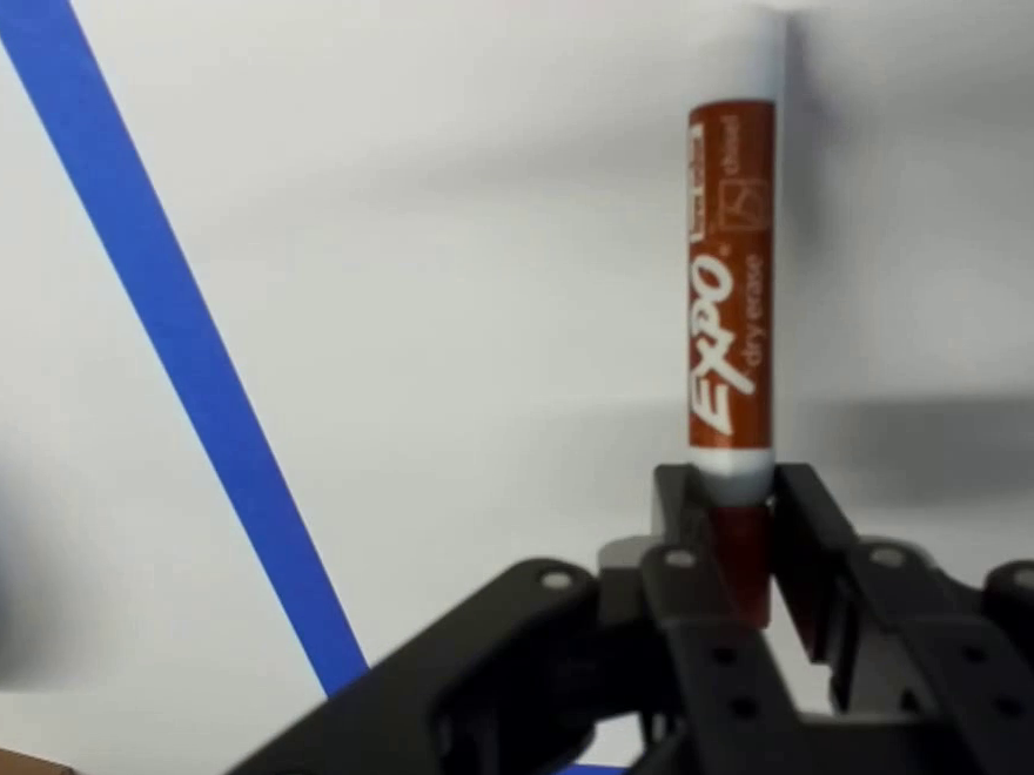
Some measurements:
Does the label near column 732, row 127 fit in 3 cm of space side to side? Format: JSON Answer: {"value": true}
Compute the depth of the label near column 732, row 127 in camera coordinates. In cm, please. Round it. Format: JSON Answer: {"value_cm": 16}
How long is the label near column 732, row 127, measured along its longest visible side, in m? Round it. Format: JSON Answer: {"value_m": 0.06}
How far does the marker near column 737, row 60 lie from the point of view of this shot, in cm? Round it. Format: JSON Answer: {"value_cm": 15}
